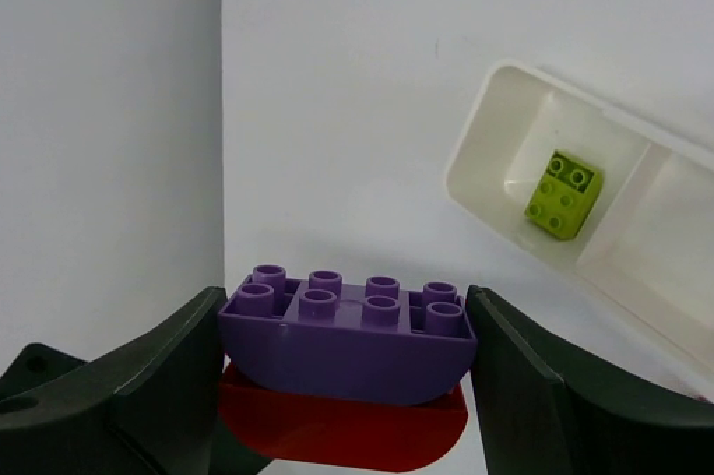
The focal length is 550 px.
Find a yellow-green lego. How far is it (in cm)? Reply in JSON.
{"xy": [569, 186], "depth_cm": 34.1}
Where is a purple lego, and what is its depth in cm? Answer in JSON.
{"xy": [324, 337], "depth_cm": 12.8}
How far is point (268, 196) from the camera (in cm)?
61.8
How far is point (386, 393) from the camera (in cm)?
13.1
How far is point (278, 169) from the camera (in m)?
0.60
